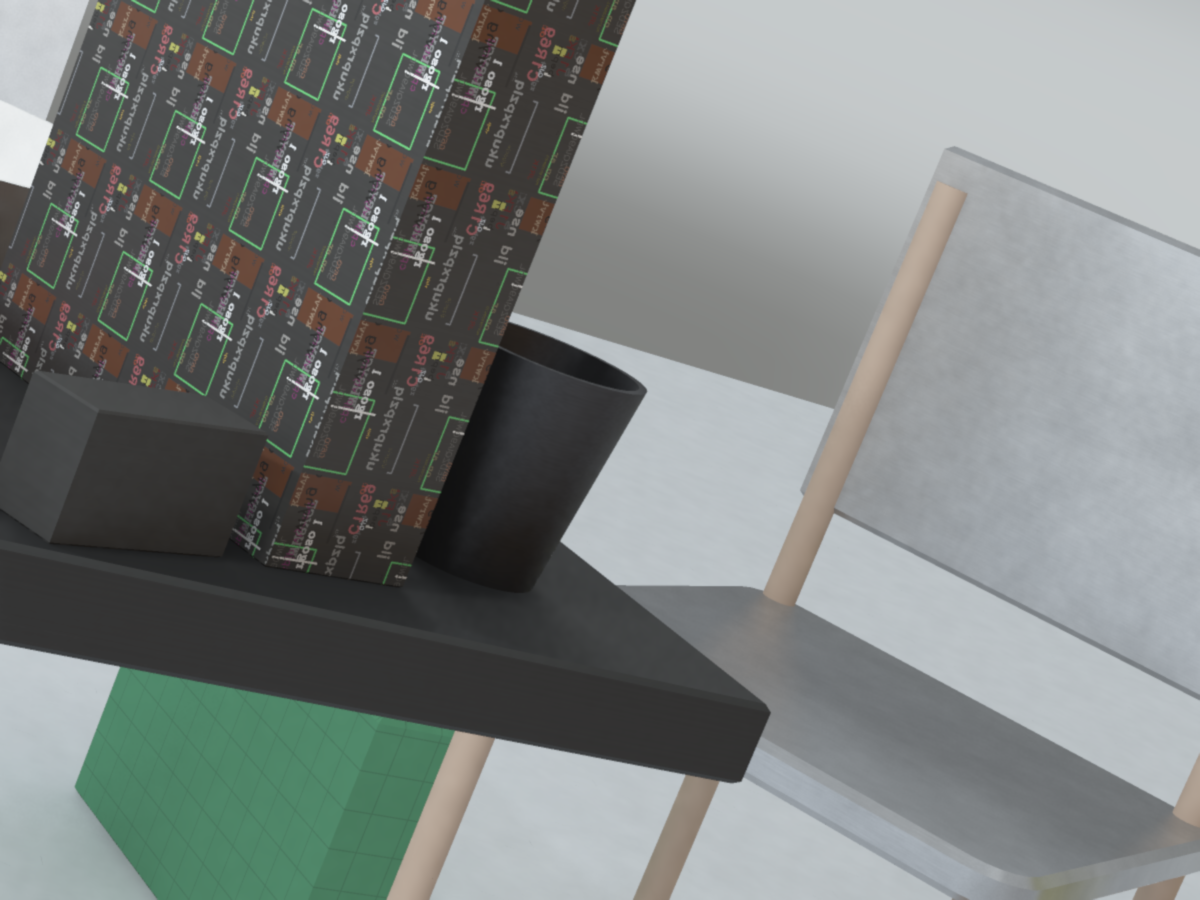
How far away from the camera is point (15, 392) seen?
93.1cm

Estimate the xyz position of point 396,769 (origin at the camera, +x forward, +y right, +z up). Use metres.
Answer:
(2.164, -0.160, -0.251)

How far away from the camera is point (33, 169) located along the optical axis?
1224mm

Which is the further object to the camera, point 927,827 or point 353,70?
point 927,827

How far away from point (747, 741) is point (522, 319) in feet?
18.318

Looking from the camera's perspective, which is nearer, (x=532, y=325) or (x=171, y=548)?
(x=171, y=548)

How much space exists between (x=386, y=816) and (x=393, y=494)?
4.411 feet

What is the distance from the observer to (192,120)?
0.904m

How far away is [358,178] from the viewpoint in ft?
2.752

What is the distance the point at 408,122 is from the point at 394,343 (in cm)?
6.7

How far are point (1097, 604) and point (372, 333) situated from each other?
1353mm

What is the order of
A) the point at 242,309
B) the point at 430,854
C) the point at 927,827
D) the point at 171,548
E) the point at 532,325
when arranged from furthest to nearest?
1. the point at 532,325
2. the point at 430,854
3. the point at 927,827
4. the point at 242,309
5. the point at 171,548

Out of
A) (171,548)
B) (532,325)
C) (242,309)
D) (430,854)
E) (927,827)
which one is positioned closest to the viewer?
(171,548)

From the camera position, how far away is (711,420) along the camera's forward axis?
6.138 metres

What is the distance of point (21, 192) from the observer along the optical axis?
3.453ft

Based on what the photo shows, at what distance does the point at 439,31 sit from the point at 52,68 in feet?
2.539

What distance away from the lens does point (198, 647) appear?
805mm

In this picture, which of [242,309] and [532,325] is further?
[532,325]

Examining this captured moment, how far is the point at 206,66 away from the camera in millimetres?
903

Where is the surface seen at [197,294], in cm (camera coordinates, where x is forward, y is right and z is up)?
(88.7, -12.9, 5.0)

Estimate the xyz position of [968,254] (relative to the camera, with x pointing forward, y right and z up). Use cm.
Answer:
(216.7, 29.0, 15.4)

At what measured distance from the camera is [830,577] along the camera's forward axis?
16.181 feet

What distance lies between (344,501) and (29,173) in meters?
0.433
